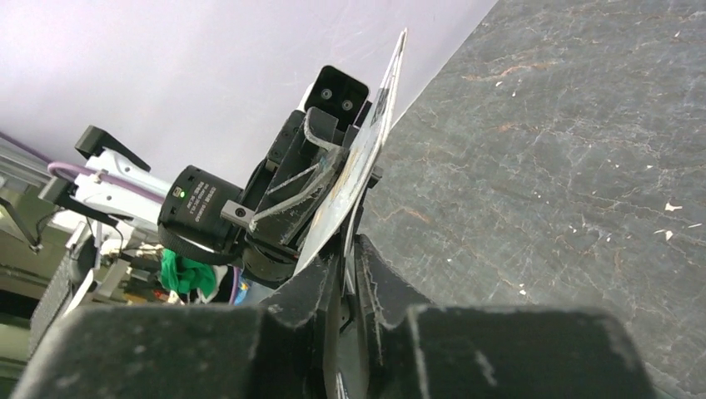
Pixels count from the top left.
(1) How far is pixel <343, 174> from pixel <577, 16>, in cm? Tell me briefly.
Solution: Straight line: 52.3 cm.
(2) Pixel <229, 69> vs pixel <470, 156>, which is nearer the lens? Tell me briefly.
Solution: That's pixel <470, 156>.
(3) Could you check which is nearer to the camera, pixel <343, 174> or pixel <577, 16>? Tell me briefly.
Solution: pixel <343, 174>
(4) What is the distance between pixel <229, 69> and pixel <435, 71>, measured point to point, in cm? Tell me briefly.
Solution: That's roughly 41.2 cm.
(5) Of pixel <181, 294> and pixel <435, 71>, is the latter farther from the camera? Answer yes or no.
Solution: No
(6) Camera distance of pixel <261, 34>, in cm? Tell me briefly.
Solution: That's 68.6 cm.
